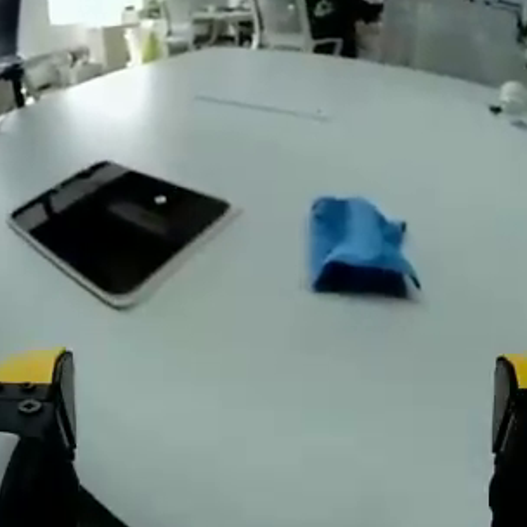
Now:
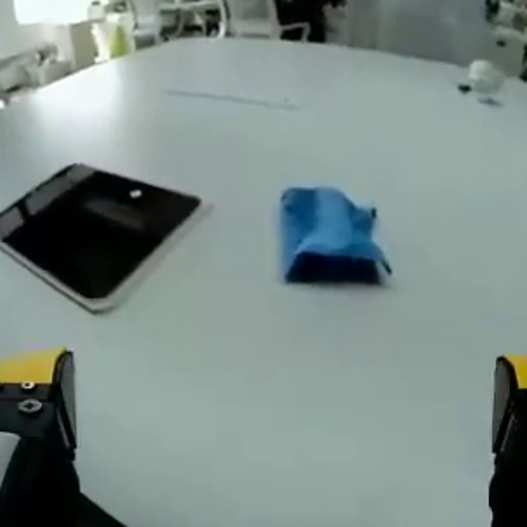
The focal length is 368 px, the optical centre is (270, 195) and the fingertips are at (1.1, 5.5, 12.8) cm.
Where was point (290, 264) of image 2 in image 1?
[318, 272]
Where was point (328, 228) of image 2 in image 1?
[358, 239]
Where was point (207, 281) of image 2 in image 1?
[231, 285]
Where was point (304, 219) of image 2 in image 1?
[334, 228]
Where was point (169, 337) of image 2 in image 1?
[189, 338]
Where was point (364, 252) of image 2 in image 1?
[393, 264]
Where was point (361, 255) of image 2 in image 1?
[390, 267]
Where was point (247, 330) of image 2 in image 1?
[269, 336]
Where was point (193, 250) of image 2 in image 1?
[219, 253]
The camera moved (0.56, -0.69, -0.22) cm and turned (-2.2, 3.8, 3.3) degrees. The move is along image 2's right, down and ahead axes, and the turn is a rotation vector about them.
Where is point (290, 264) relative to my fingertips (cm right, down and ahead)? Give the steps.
In image 1: (318, 272)
Lens distortion: small
With the camera's turn undone = (318, 272) rotated by (2.2, -3.8, -3.3) degrees = (297, 255)
Disparity in y = 255 - 264 = -9 px, too small to triangulate
Depth ~ 28.7 cm
Right of the camera = (x - centre x) * depth / focal length = (290 - 270) * 28.7 / 368 = 1.6 cm
Down from the camera = (y - centre y) * depth / focal length = (264 - 195) * 28.7 / 368 = 5.4 cm
From the fingertips = (right, down, depth) - fingertips = (1.6, 5.4, 28.7) - (1.1, 5.5, 12.8) = (0.5, -0.1, 15.9) cm
Would closing now pinch that exact spot? no
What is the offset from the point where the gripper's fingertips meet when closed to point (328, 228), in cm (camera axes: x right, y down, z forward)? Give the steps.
In image 1: (358, 239)
Lens distortion: small
With the camera's turn undone = (358, 239) rotated by (2.2, -3.8, -3.3) degrees = (334, 220)
Disparity in y = 220 - 228 = -8 px, too small to triangulate
Depth ~ 29.3 cm
Right of the camera = (x - centre x) * depth / focal length = (328 - 270) * 29.3 / 368 = 4.6 cm
Down from the camera = (y - centre y) * depth / focal length = (228 - 195) * 29.3 / 368 = 2.6 cm
From the fingertips = (right, down, depth) - fingertips = (4.6, 2.6, 29.3) - (1.1, 5.5, 12.8) = (3.5, -2.9, 16.5) cm
Would closing now pinch that exact spot? no
